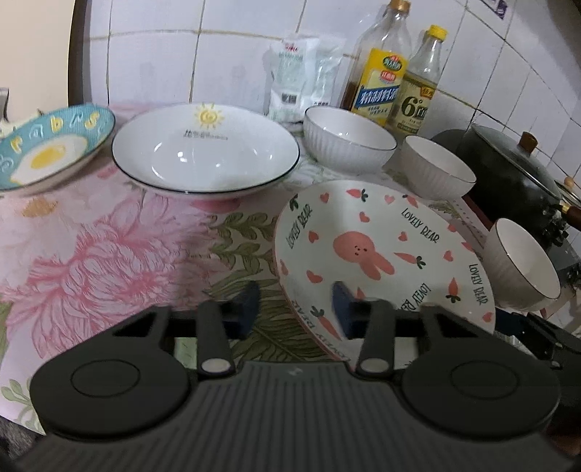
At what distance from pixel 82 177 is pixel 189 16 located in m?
0.276

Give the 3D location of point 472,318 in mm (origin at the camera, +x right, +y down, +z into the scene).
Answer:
(150, 79, 181)

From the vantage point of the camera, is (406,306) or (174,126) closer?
(406,306)

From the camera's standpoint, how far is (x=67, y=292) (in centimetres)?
13.9

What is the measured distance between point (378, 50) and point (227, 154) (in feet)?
0.897

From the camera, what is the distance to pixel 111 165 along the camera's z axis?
246 mm

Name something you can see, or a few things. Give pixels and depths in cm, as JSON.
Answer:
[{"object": "sun plate", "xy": [205, 153], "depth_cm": 29.3}, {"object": "floral counter cloth", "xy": [91, 261], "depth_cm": 16.3}]

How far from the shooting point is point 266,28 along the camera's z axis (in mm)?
335

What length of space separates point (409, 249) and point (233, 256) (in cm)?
16.3

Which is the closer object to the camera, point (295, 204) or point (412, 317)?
point (412, 317)

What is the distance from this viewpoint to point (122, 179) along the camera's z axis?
235 mm

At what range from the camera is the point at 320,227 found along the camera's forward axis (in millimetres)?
231

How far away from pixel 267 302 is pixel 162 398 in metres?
0.137

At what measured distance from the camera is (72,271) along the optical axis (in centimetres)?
15.2

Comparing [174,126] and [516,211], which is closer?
[174,126]

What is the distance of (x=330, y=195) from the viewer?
0.807ft

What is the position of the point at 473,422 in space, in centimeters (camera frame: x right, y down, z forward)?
(3.7, 4.1, 3.4)

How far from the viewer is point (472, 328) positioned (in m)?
0.069
